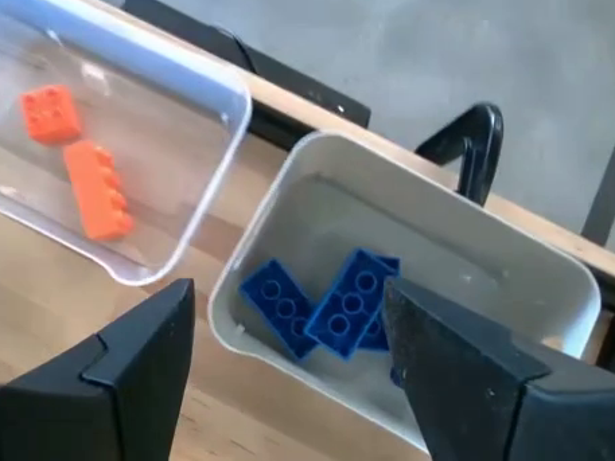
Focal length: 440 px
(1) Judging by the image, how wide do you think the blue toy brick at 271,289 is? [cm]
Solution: ~3.1 centimetres
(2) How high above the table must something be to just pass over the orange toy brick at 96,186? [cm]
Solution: ~3.8 centimetres
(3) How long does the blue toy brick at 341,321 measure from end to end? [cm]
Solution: ~6.4 centimetres
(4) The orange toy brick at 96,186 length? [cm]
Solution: ~7.0 centimetres
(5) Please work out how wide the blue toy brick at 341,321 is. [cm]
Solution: ~3.1 centimetres
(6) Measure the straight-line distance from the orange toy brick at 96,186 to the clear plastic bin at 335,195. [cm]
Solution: ~17.1 centimetres
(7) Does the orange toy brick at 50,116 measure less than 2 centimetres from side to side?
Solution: no
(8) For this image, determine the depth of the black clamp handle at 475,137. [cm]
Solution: ~31.2 centimetres
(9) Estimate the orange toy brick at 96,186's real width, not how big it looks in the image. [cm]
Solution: ~3.5 centimetres
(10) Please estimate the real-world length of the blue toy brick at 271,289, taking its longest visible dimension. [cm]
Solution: ~6.3 centimetres
